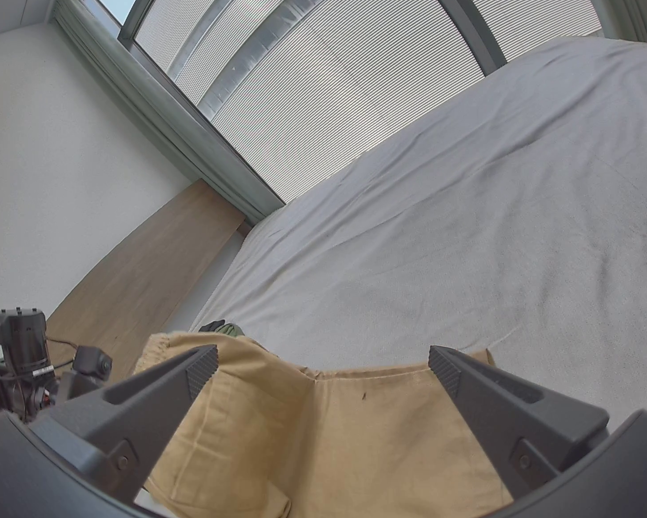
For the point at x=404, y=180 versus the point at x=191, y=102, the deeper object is the point at x=191, y=102.
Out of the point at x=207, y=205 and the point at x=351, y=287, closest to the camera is the point at x=351, y=287.
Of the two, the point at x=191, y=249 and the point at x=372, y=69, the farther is the point at x=191, y=249.
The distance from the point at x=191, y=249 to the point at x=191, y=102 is 89.7 centimetres.
